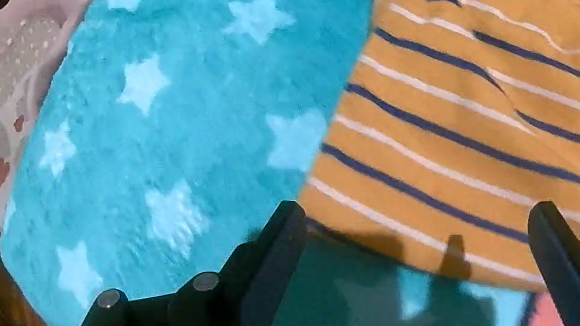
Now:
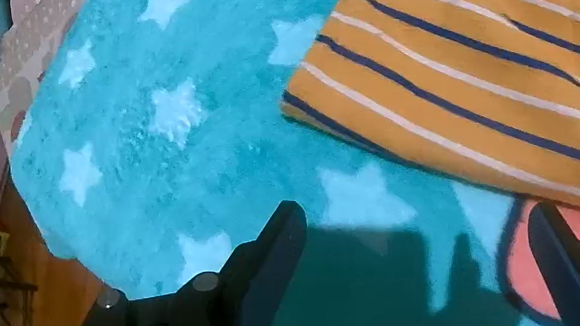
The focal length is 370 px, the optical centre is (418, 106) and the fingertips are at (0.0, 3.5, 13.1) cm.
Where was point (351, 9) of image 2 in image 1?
[357, 113]
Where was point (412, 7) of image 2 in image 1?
[421, 108]
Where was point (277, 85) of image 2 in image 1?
[281, 191]
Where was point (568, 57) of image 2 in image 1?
out of view
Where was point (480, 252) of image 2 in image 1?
out of view
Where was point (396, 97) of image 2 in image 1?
[412, 211]
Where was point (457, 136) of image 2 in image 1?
[475, 247]
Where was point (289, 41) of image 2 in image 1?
[289, 140]
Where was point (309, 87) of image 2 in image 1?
[322, 205]
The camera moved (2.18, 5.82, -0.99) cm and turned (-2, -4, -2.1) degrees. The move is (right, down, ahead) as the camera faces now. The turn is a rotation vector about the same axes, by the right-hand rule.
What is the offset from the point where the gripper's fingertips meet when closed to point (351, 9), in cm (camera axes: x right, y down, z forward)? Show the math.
Same point in image 1: (357, 113)
Lens distortion: small
With the camera's turn undone = (357, 113) rotated by (2, 4, 2.1) degrees = (383, 98)
Disparity in y = 98 − 9 = 89 px
Pixels from centre = 98 − 106 = -8 px
Depth = (focal length × move down − pixels from centre × move ahead) / disparity = (370 × 5.82 − (-8) × (-0.99)) / 89 = (2153.4 − 7.92) / 89 = 2145.48 / 89 = 24.1 cm
Right of the camera ≈ -4.5 cm
Down from the camera ≈ -6.5 cm
From the fingertips = (right, down, depth) − fingertips = (-4.5, -6.5, 24.1) − (0.0, 3.5, 13.1) = (-4.5, -10.0, 11.0) cm
Would closing now pinch that exact spot? no
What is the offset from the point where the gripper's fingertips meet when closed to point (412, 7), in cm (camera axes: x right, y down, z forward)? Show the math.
Same point in image 1: (421, 108)
Lens distortion: small
With the camera's turn undone = (421, 108) rotated by (2, 4, 2.1) degrees = (447, 96)
Disparity in y = 96 − 7 = 89 px
Pixels from centre = 96 − 106 = -10 px
Depth = (focal length × move down − pixels from centre × move ahead) / disparity = (370 × 5.82 − (-10) × (-0.99)) / 89 = (2153.4 − 9.9) / 89 = 2143.5 / 89 = 24.1 cm
Right of the camera ≈ -0.4 cm
Down from the camera ≈ -6.6 cm
From the fingertips = (right, down, depth) − fingertips = (-0.4, -6.6, 24.1) − (0.0, 3.5, 13.1) = (-0.4, -10.1, 11.0) cm
Would closing now pinch that exact spot? no
